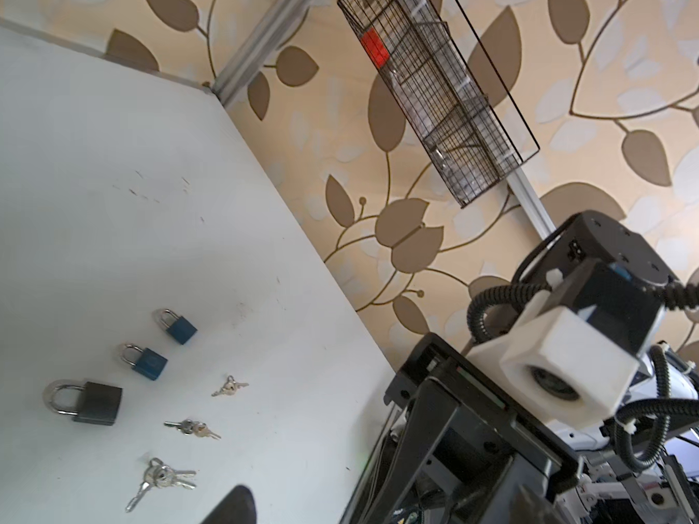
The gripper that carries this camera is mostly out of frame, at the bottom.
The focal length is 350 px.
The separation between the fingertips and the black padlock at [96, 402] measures 32.7 centimeters.
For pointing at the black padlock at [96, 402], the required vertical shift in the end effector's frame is down.
